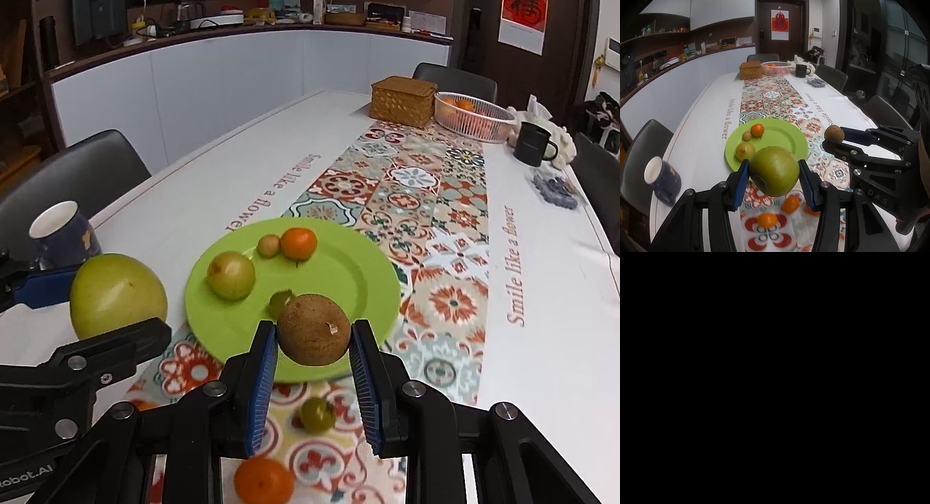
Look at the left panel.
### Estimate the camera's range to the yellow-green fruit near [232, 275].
29.4 cm

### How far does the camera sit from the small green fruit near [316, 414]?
21.5 cm

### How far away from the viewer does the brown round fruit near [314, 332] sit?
10.8 cm

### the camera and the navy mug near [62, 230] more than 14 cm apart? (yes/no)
yes

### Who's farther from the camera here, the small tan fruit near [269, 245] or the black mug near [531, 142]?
the black mug

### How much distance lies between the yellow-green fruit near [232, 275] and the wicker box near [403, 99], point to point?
68.8 cm

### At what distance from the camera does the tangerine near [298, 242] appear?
34.5 cm

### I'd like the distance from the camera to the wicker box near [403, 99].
73.3 cm

